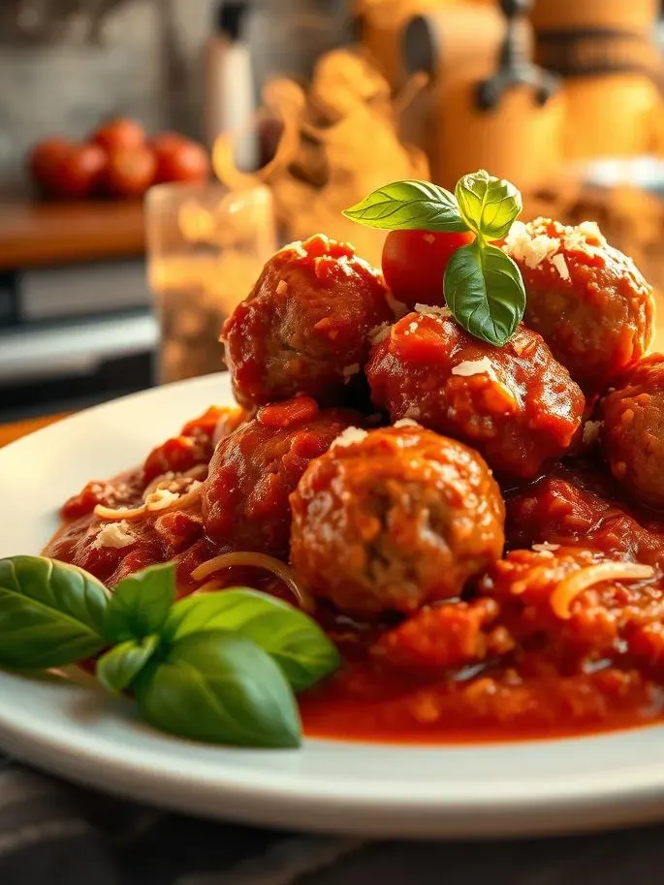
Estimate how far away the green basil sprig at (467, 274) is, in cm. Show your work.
Endpoints: (369, 194), (514, 333)
True size ≈ 5.0 cm
Size in pixels = √((514 − 369)² + (333 − 194)²) = 201 px
Focal length ≈ 1440 px
Depth = focal length × true size / size in pixels = 1440 × 5.0 / 201 = 35.8 cm
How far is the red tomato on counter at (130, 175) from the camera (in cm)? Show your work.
Endpoints: (133, 148), (133, 198)
True size ≈ 4.1 cm
Size in pixels = 198 − 148 = 50 px
Depth = focal length × true size / size in pixels = 1440 × 4.1 / 50 = 118.1 cm
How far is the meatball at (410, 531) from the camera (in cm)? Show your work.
Endpoints: (290, 519), (505, 519)
True size ≈ 4.5 cm
Size in pixels = 505 − 290 = 215 px
Depth = focal length × true size / size in pixels = 1440 × 4.5 / 215 = 30.1 cm
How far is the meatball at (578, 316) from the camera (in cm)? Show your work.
Endpoints: (514, 223), (638, 359)
True size ≈ 4.8 cm
Size in pixels = √((638 − 514)² + (359 − 223)²) = 184 px
Depth = focal length × true size / size in pixels = 1440 × 4.8 / 184 = 37.6 cm
